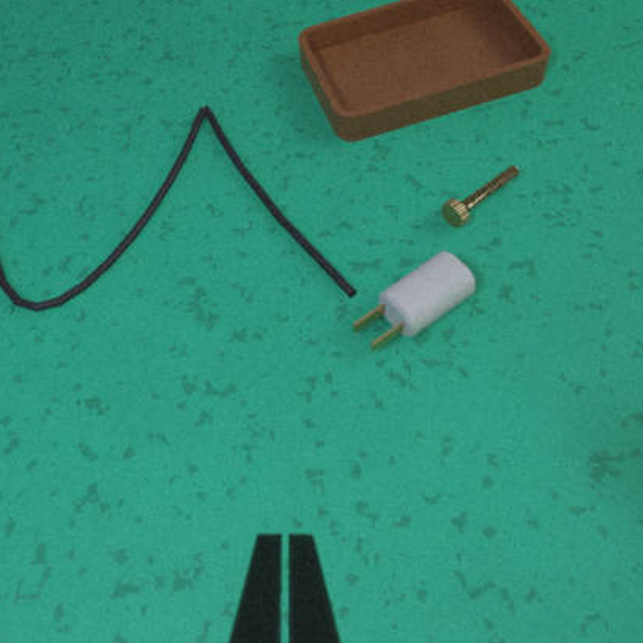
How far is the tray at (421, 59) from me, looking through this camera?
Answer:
43.2 cm
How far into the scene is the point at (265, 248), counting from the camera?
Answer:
36.8 cm
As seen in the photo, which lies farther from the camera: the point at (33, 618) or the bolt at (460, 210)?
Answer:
the bolt at (460, 210)
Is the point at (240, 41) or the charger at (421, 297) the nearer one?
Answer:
the charger at (421, 297)
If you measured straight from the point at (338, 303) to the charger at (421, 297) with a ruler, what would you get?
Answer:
4.4 cm
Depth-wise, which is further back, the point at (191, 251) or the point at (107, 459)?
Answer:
the point at (191, 251)
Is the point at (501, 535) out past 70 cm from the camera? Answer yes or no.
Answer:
no
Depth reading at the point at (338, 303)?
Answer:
34.8 cm
